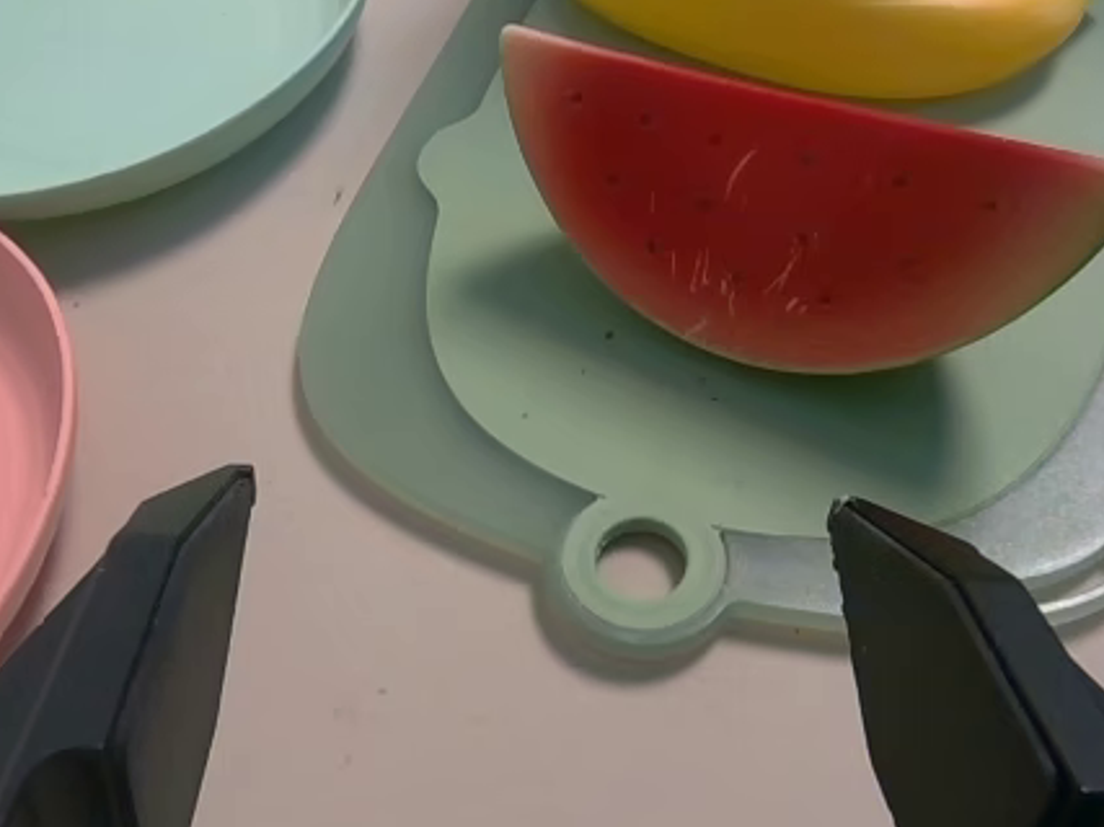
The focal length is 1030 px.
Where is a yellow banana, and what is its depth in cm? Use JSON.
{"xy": [730, 1], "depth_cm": 27.1}
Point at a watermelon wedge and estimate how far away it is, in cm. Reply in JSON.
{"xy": [787, 228], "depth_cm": 18.9}
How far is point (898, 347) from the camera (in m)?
0.189
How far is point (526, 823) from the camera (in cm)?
19.2
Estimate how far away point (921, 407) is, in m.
0.213
